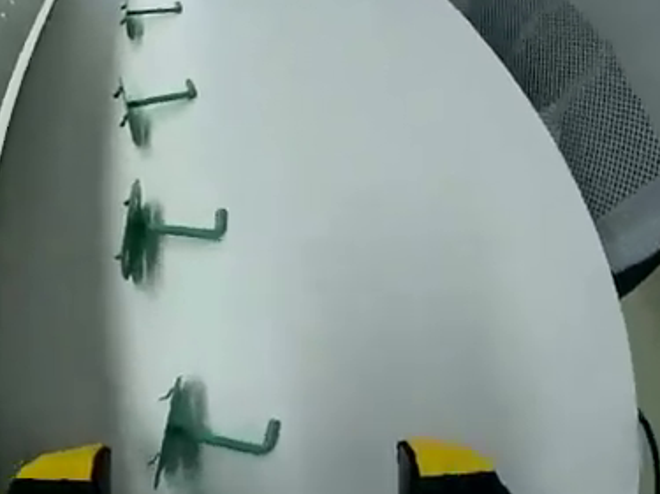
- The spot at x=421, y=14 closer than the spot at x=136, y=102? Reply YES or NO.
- NO
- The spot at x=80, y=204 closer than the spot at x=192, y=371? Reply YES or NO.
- NO
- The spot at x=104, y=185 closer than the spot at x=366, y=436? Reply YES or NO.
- NO
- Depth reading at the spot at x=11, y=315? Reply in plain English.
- The depth is 13.0 cm.
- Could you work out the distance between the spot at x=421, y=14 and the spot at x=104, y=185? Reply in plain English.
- My estimate is 25.3 cm.
